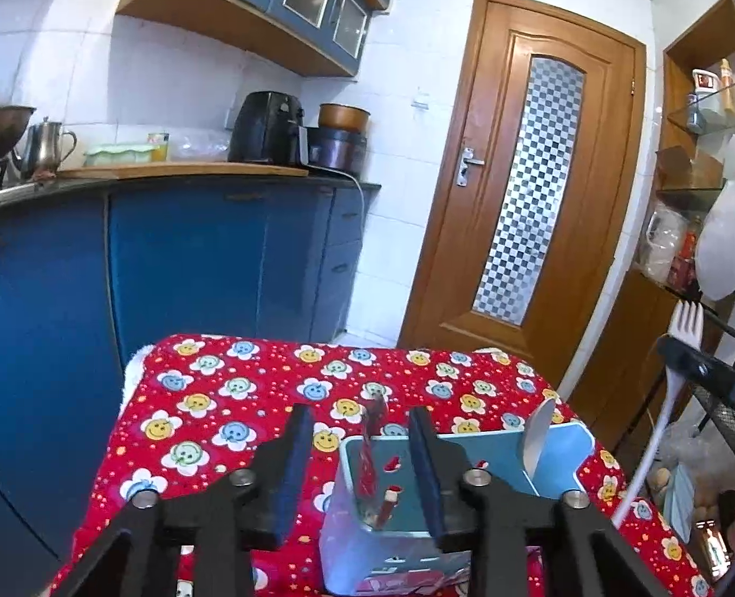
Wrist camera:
Between the spot at pixel (202,170) and the spot at pixel (618,125), which is at greater depth?
the spot at pixel (618,125)
From where the camera sits, does the spot at pixel (285,318) lie nearer than the spot at pixel (353,228)?
yes
Work out whether the spot at pixel (413,237) or the spot at pixel (280,304) is the more distant one.
the spot at pixel (413,237)
Distance from camera to the spot at pixel (294,267): does it exceed 3000 mm?
no
How far is it from the spot at pixel (280,304) over to the spot at pixel (285,318)?
80 mm
